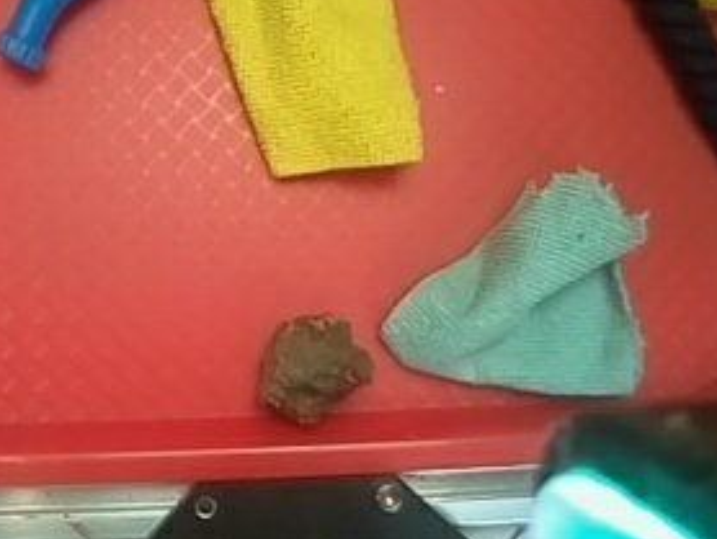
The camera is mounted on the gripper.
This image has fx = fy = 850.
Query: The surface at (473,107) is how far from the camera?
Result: It's about 30.9 centimetres away.
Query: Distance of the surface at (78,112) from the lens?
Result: The depth is 28.4 centimetres.
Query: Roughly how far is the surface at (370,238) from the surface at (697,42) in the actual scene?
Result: The distance is about 13.5 centimetres.
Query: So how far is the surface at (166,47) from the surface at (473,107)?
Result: I get 11.1 centimetres.
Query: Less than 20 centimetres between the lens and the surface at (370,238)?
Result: no
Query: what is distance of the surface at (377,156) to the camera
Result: It's roughly 29.4 centimetres from the lens.
